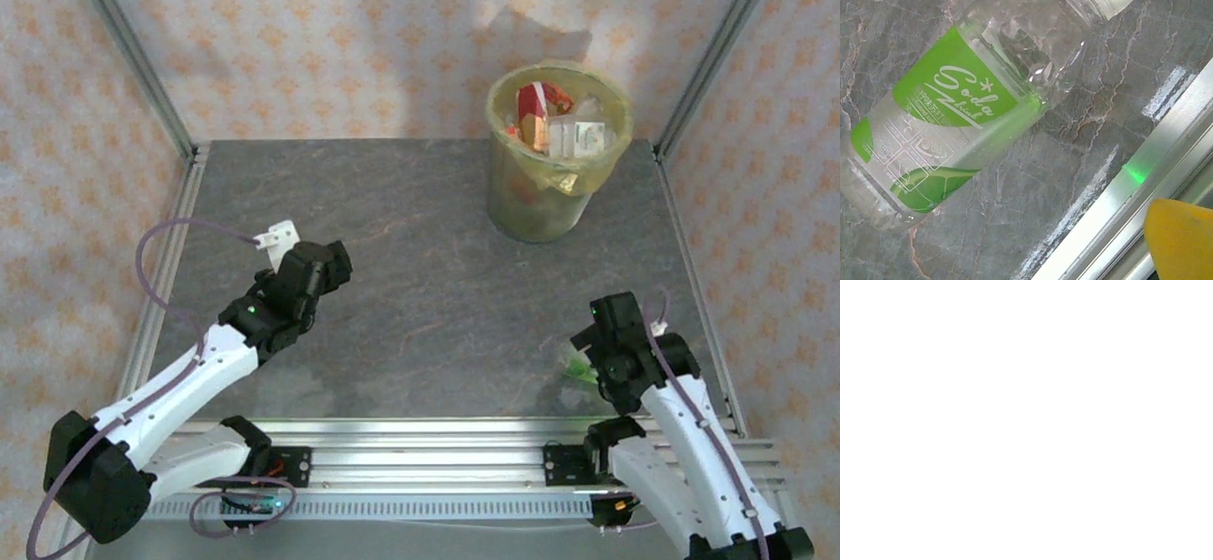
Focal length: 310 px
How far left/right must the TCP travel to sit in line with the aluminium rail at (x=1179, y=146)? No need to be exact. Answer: My estimate is 10 cm to the right.
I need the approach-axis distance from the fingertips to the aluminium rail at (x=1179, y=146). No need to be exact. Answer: Approx. 7 cm.
